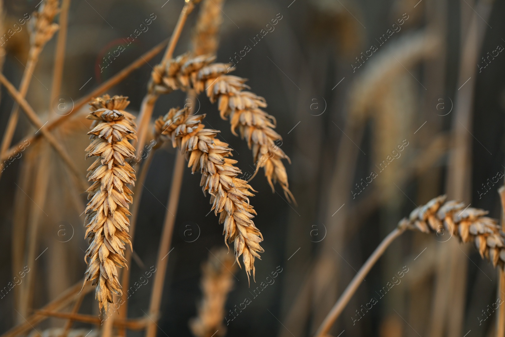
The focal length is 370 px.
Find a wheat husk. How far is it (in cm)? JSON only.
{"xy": [108, 193], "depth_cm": 14.6}
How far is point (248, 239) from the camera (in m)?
0.156
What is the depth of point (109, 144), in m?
0.154
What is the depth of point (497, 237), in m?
0.193
